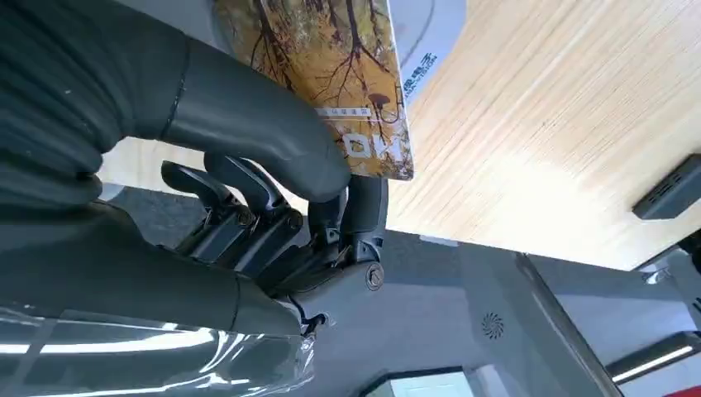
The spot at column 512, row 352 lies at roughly 123.8 centimetres from the camera.
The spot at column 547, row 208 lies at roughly 30.6 centimetres from the camera.
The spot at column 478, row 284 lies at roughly 140.8 centimetres from the camera.
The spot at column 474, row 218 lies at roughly 29.0 centimetres from the camera.
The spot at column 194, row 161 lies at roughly 18.7 centimetres from the camera.
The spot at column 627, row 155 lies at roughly 27.9 centimetres from the camera.
